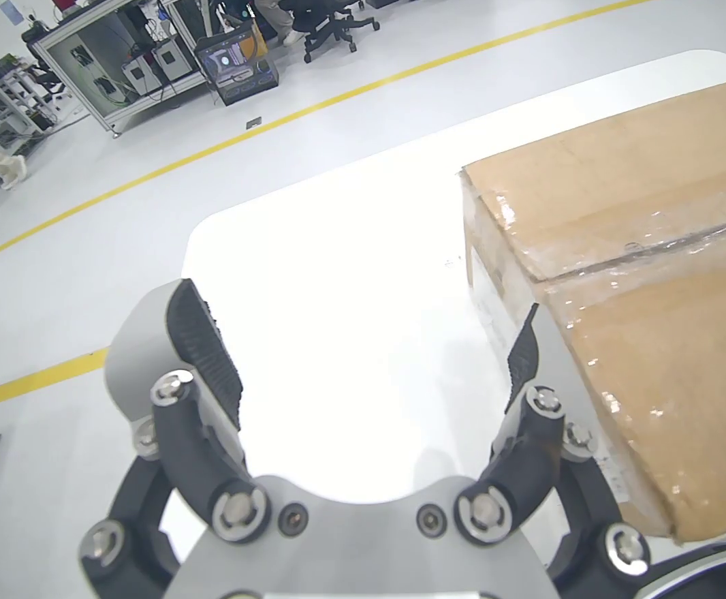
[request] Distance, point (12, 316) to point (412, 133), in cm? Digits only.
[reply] 241.7
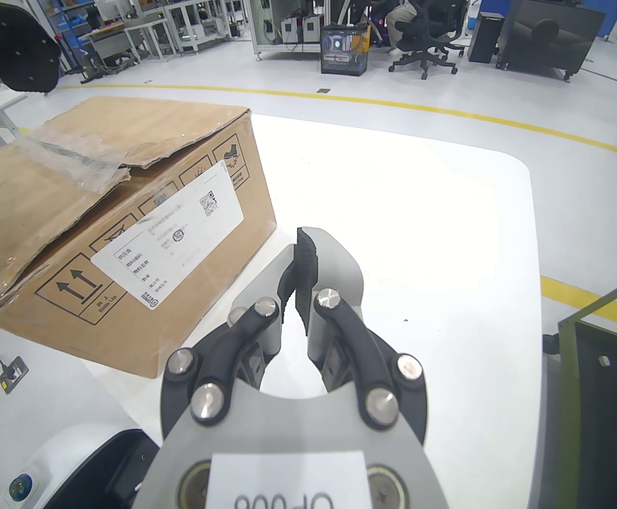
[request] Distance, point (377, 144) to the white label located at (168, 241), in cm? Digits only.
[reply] 41.2
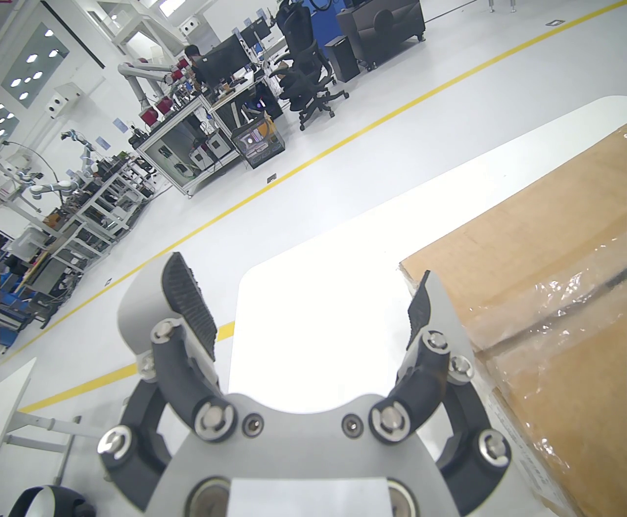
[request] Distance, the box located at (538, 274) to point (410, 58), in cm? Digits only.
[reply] 345.3
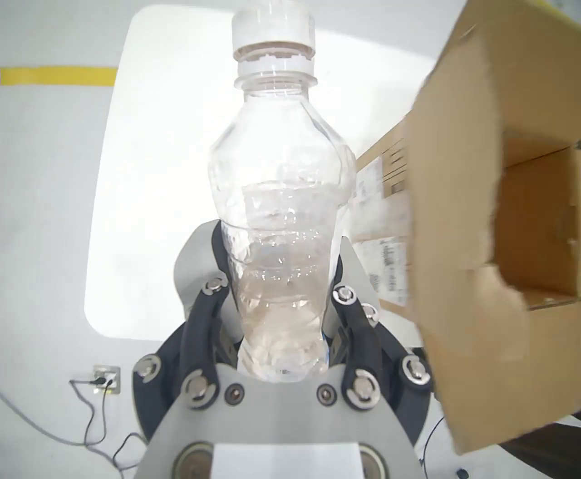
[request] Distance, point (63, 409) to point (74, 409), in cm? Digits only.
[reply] 5.1
